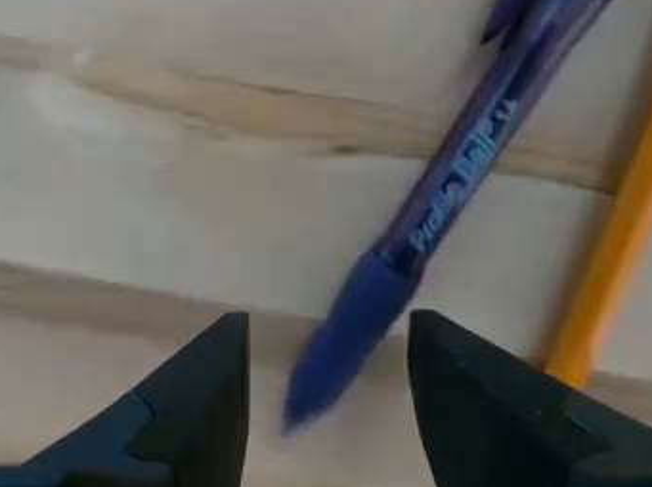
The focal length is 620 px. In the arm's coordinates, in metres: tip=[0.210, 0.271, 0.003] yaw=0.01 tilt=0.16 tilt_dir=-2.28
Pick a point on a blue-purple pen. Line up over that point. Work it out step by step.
Blue-purple pen: pixel (467, 172)
Where the gripper would land: (340, 316)
Error right in the picture ≈ 0.019 m
Error up in the picture ≈ 0.028 m
Picture right, in the arm's axes = (cos(yaw), sin(yaw)) = (cos(0.01), sin(0.01)) = (1.000, 0.010)
Picture up, in the arm's axes = (-sin(yaw), cos(yaw)) = (-0.010, 1.000)
Move = error right × picture right + error up × picture up = 0.019 × (1.000, 0.010) + 0.028 × (-0.010, 1.000) = (0.019, 0.028) m
New position = tip + move = (0.210, 0.271) + (0.019, 0.028) = (0.229, 0.299) m
Distance to move = √(0.019² + 0.028²) = 0.034 m
Already lined up (within 0.02 m)? 0.034 ≥ 0.02, so no
